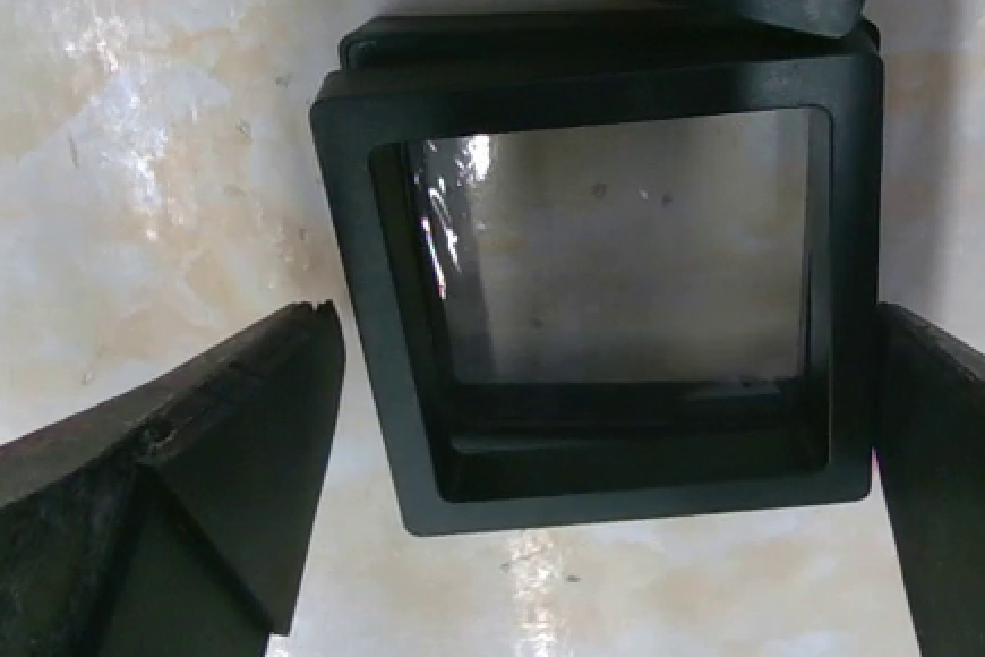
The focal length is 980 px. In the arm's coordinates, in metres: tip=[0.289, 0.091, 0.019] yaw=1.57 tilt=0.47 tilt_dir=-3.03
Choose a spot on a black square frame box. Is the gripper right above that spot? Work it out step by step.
Black square frame box: pixel (619, 272)
Going straight down, the gripper lands at: (595, 304)
Offset right in the image: about 0.004 m
Offset up in the image: about 0.006 m
Image right, in the arm's axes = (cos(yaw), sin(yaw)) = (cos(1.57), sin(1.57)) = (0.001, 1.000)
Image up, in the arm's axes = (-sin(yaw), cos(yaw)) = (-1.000, 0.001)
Move = offset right * image right + offset up * image up = 0.004 * (0.001, 1.000) + 0.006 * (-1.000, 0.001) = (-0.006, 0.004) m
New position = tip + move = (0.289, 0.091) + (-0.006, 0.004) = (0.283, 0.095) m
Length of the move = sqrt((-0.006)^2 + 0.004^2) = 0.007 m
Lined up (within 0.02 m)? 0.007 < 0.02, so yes
